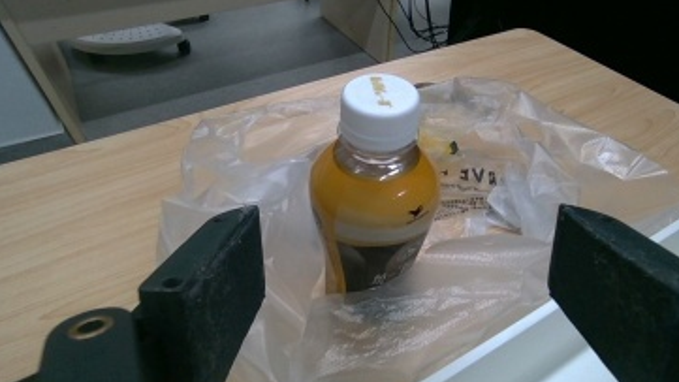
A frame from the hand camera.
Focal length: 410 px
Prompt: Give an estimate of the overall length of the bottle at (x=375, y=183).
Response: approx. 0.085 m

